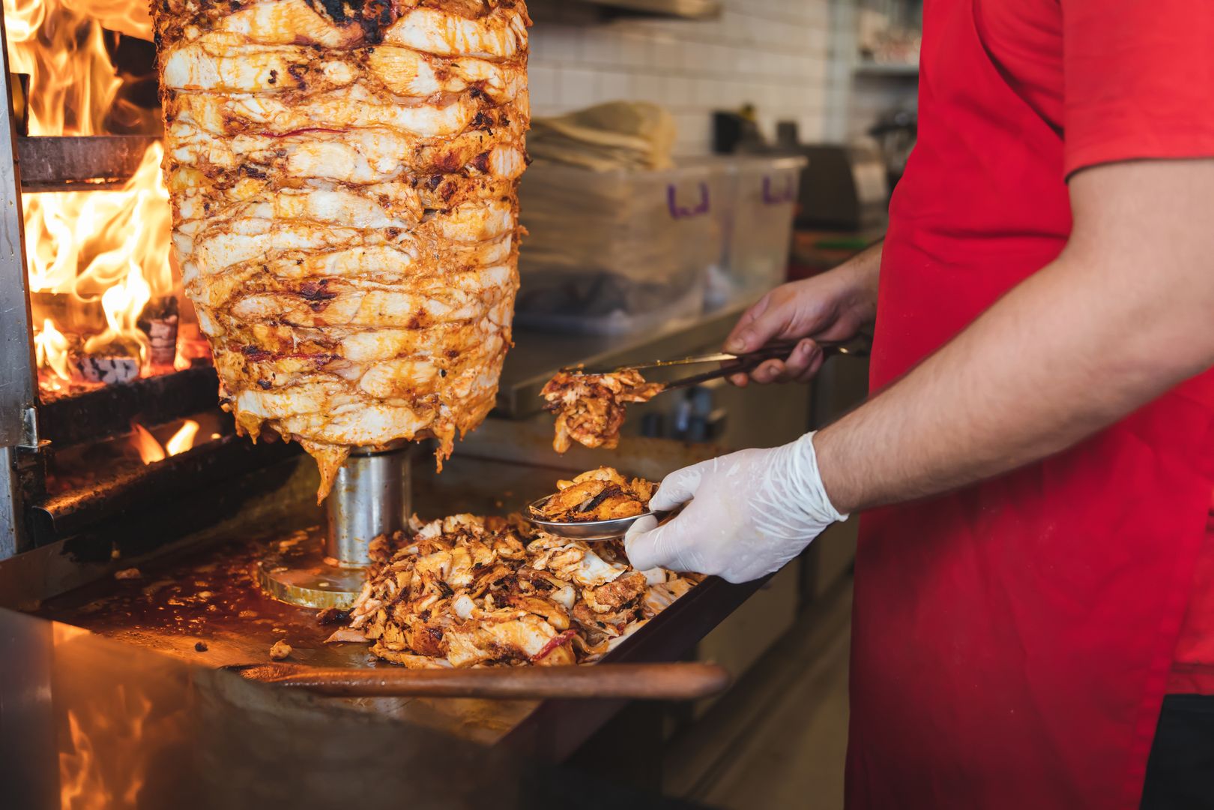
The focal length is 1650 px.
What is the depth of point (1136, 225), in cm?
109.4
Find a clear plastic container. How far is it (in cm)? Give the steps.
Pixel: (618, 247)
Edge pixels: (521, 268), (722, 223)
Apparent span = √((722 − 521)² + (268 − 223)²) = 206 px
Actual span ≈ 30.1 cm
Distance = focal length × actual span / apparent span = 1650 × 30.1 / 206 = 241.1 cm
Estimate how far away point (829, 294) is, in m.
1.625
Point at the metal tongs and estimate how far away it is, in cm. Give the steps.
Pixel: (748, 360)
Edge pixels: (583, 372), (871, 343)
Apparent span = √((871 − 583)² + (372 − 343)²) = 289 px
Actual span ≈ 28.0 cm
Distance = focal length × actual span / apparent span = 1650 × 28.0 / 289 = 159.9 cm
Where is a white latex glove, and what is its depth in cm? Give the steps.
Pixel: (736, 514)
Edge pixels: (629, 550), (823, 487)
Apparent span = √((823 − 629)² + (550 − 487)²) = 204 px
Actual span ≈ 16.2 cm
Distance = focal length × actual span / apparent span = 1650 × 16.2 / 204 = 131.0 cm
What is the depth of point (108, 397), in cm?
146.0
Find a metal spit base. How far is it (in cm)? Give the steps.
Pixel: (346, 535)
Edge pixels: (288, 602), (408, 449)
Apparent span = √((408 − 288)² + (602 − 449)²) = 194 px
Actual span ≈ 17.4 cm
Distance = focal length × actual span / apparent span = 1650 × 17.4 / 194 = 148.0 cm
